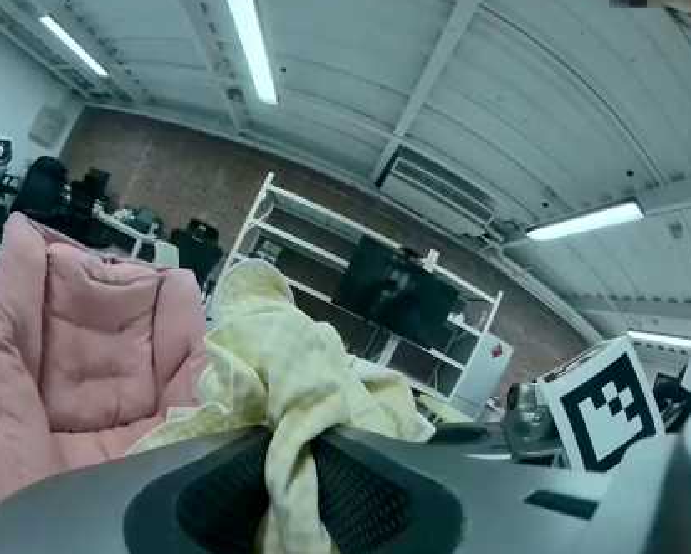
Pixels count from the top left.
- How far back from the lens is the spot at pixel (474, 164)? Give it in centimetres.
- About 255.1 cm.
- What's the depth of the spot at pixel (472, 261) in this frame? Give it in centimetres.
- About 366.0 cm.
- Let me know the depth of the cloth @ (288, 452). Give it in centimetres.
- About 7.9 cm.
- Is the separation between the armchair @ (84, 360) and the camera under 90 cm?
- Yes.
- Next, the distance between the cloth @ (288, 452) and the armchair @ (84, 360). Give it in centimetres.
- About 74.0 cm.
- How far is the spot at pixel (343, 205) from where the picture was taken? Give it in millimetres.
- About 3437 mm.
